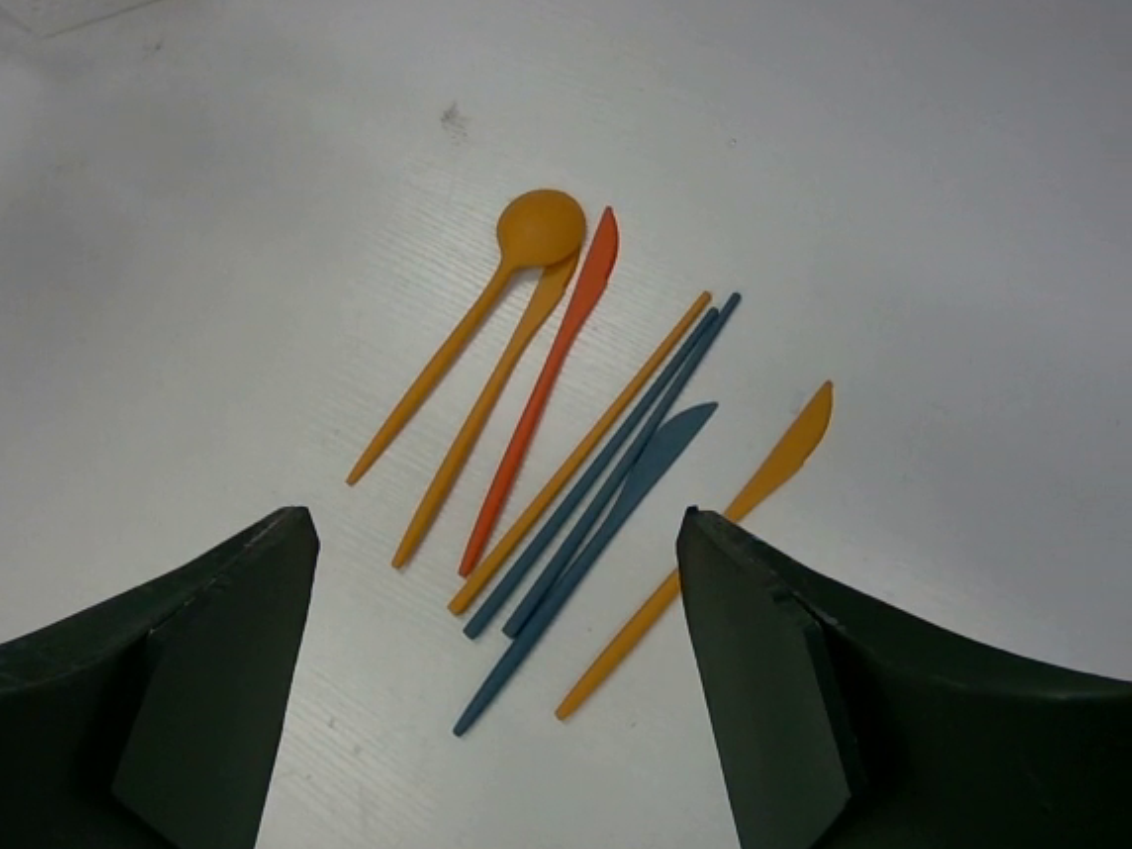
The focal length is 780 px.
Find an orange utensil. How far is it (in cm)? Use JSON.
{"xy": [598, 266], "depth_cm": 37.1}
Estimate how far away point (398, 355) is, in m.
0.39
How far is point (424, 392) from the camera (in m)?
0.38
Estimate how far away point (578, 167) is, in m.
0.38
